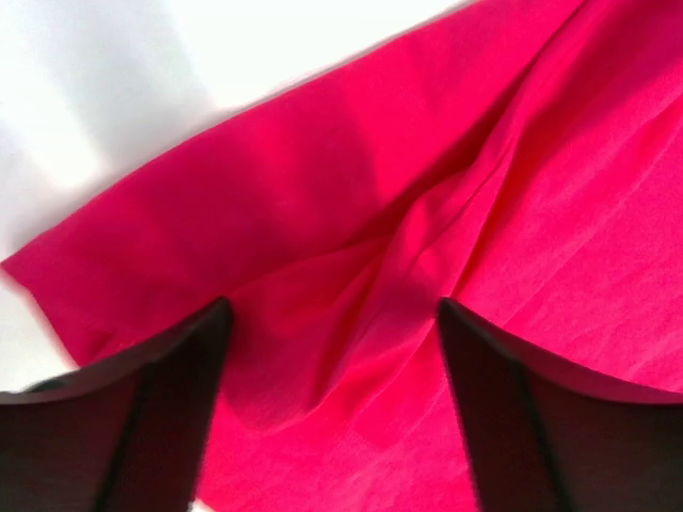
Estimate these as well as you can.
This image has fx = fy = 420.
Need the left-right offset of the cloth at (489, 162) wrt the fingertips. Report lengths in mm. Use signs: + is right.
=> +53
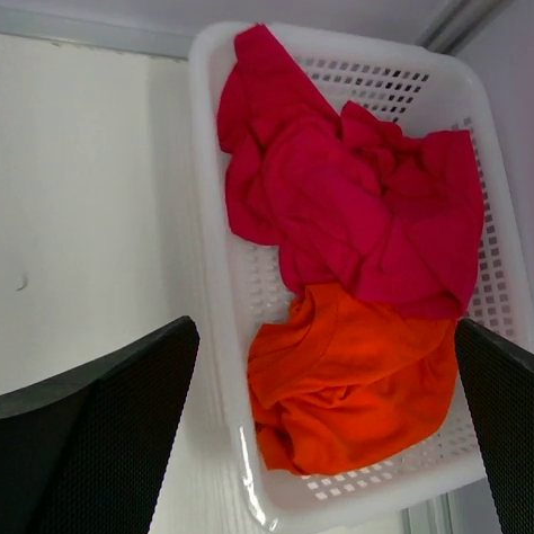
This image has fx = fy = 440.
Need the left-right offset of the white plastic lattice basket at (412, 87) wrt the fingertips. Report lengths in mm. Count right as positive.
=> +76
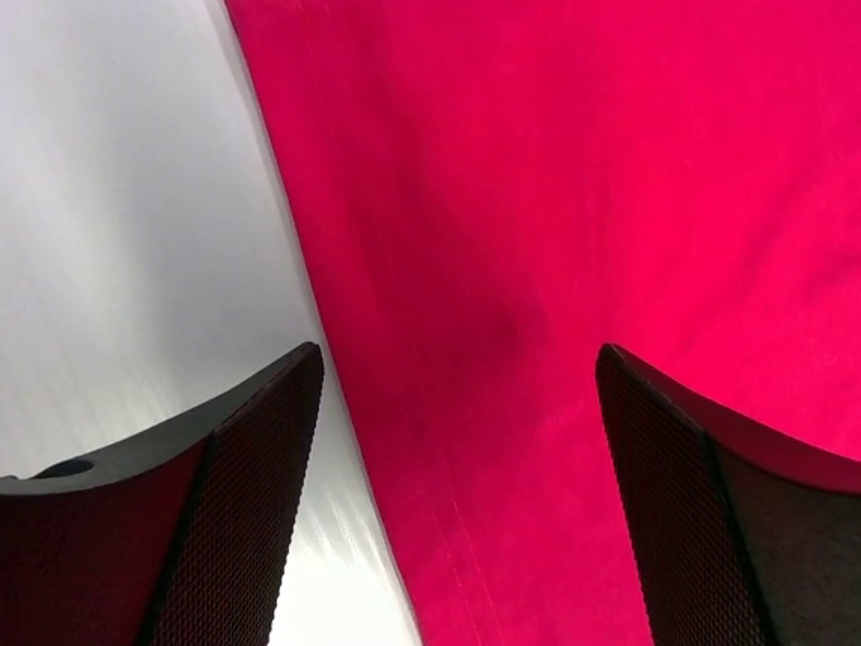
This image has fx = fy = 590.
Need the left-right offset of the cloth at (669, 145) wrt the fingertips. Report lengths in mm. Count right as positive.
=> +65
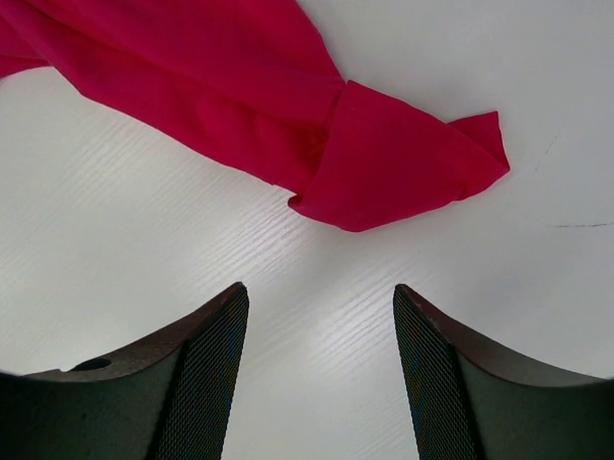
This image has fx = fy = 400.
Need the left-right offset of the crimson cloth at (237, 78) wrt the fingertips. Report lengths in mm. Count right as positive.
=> -48
